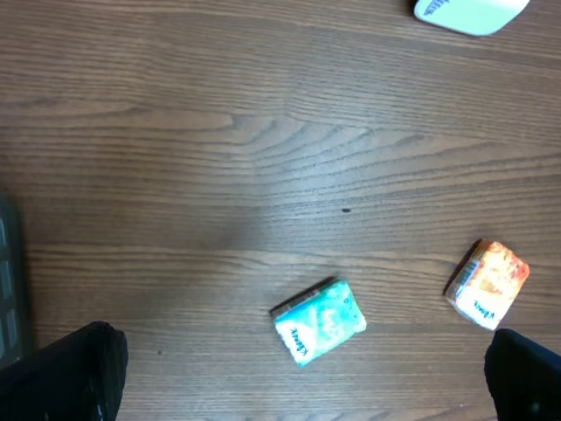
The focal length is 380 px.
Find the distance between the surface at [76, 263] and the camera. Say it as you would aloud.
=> thirty-four centimetres
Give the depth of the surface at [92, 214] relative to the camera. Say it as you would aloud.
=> thirty-four centimetres
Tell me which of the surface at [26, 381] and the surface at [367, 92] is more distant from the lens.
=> the surface at [367, 92]
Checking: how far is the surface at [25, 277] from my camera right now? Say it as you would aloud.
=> thirty-four centimetres
